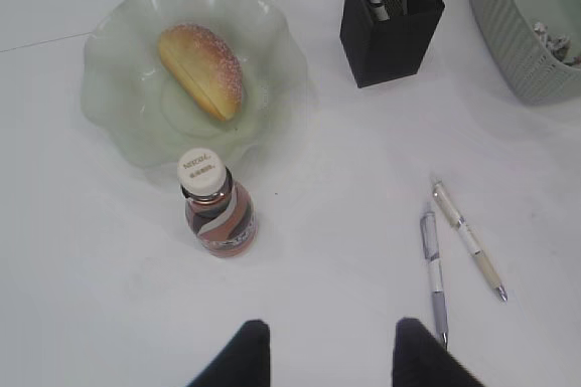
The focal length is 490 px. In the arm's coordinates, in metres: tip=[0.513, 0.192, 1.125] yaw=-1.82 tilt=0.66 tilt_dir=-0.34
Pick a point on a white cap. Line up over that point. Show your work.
White cap: pixel (199, 170)
Where the gripper would land: (299, 367)
Error right in the picture ~ -0.076 m
Error up in the picture ~ 0.130 m
Picture right, in the arm's axes = (cos(yaw), sin(yaw)) = (cos(-1.82), sin(-1.82)) = (-0.247, -0.969)
Picture up, in the arm's axes = (-sin(yaw), cos(yaw)) = (0.969, -0.247)
Move = error right * picture right + error up * picture up = -0.076 * (-0.247, -0.969) + 0.130 * (0.969, -0.247) = (0.145, 0.042) m
New position = tip + move = (0.513, 0.192) + (0.145, 0.042) = (0.658, 0.234) m
Length of the move = sqrt(0.145**2 + 0.042**2) = 0.151 m
Lined up already (within 0.02 m)? 0.151 >= 0.02, so no
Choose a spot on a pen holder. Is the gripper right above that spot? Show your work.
Pen holder: pixel (386, 50)
Where the gripper would land: (299, 367)
Error right in the picture ~ 0.078 m
Error up in the picture ~ 0.308 m
Picture right, in the arm's axes = (cos(yaw), sin(yaw)) = (cos(-1.82), sin(-1.82)) = (-0.247, -0.969)
Picture up, in the arm's axes = (-sin(yaw), cos(yaw)) = (0.969, -0.247)
Move = error right * picture right + error up * picture up = 0.078 * (-0.247, -0.969) + 0.308 * (0.969, -0.247) = (0.279, -0.152) m
New position = tip + move = (0.513, 0.192) + (0.279, -0.152) = (0.792, 0.040) m
Length of the move = sqrt(0.279**2 + (-0.152)**2) = 0.318 m
Lined up (within 0.02 m)? 0.318 >= 0.02, so no
